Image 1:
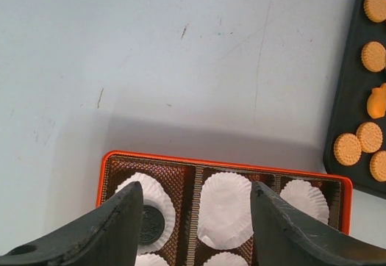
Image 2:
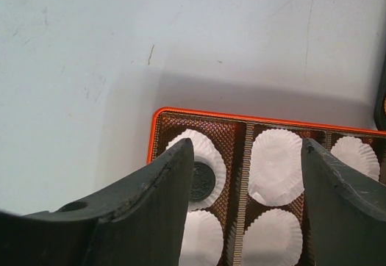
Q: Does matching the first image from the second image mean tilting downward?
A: no
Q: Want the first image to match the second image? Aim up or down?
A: down
